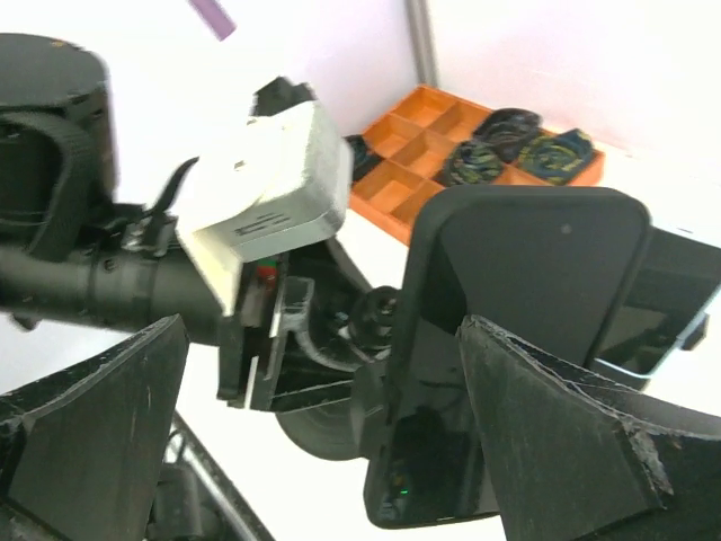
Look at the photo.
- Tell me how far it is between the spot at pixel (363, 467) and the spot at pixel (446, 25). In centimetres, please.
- 69.1 cm
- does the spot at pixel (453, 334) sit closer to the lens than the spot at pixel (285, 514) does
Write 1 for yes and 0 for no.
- 1
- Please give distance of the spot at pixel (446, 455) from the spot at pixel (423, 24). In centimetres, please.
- 80.9 cm
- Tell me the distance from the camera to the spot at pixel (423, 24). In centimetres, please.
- 83.1 cm
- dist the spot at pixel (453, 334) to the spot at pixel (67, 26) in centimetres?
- 54.9 cm
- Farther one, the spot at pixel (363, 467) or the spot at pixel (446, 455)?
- the spot at pixel (363, 467)
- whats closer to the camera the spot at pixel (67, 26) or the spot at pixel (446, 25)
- the spot at pixel (67, 26)
